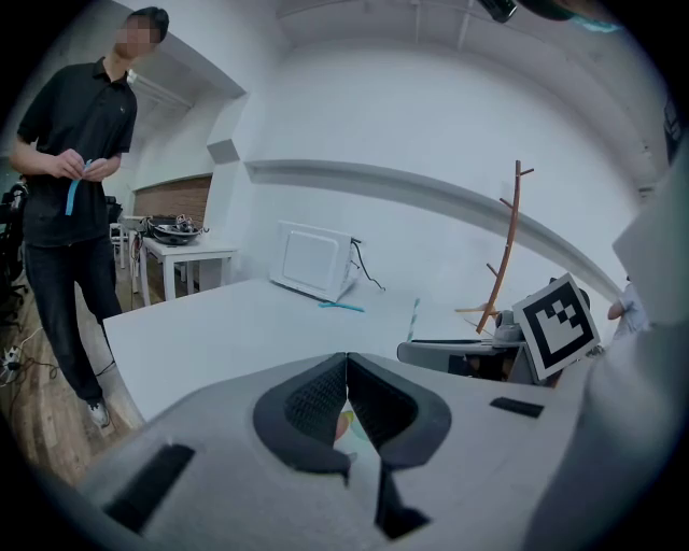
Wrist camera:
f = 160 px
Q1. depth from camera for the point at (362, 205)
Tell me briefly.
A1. Depth: 1056 millimetres.

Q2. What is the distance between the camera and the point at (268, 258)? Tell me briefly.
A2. 1291 millimetres.

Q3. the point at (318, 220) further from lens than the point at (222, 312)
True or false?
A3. true

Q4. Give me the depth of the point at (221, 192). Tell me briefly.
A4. About 1142 millimetres.

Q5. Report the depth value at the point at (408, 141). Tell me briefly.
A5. Approximately 790 millimetres.

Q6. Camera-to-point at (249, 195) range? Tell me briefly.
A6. Depth: 1267 millimetres.

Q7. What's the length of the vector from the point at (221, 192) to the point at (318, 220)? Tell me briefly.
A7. 956 millimetres or so.

